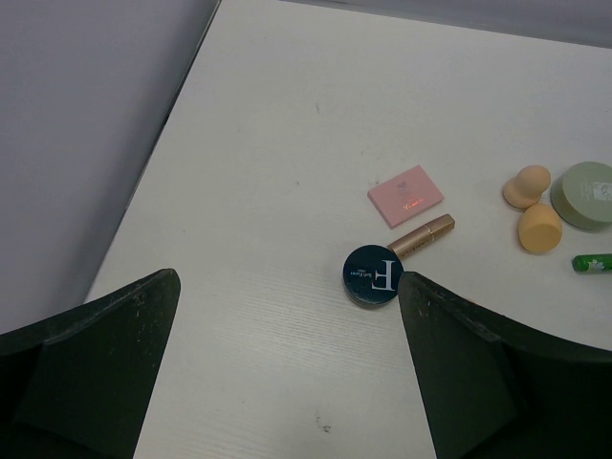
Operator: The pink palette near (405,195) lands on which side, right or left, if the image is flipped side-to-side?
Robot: Left.
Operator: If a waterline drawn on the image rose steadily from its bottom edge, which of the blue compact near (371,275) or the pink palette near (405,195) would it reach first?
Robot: The blue compact.
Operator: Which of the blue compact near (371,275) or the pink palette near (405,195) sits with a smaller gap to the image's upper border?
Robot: The pink palette.
